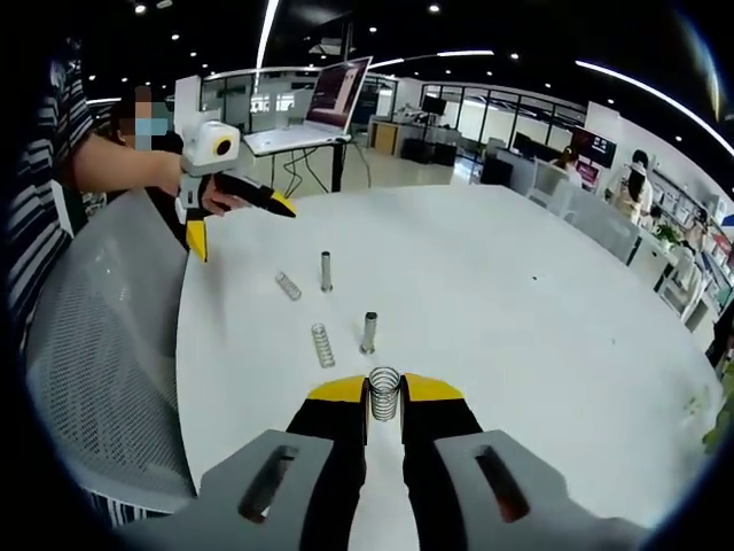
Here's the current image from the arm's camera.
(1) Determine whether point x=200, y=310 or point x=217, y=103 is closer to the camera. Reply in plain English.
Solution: Comparing point x=200, y=310 with point x=217, y=103, the nearer to the camera is point x=200, y=310.
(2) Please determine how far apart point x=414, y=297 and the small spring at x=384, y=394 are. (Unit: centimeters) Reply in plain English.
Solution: The segment joining point x=414, y=297 and the small spring at x=384, y=394 has a length of 23.0 centimetres.
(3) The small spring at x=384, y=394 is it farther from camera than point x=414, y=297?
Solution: No.
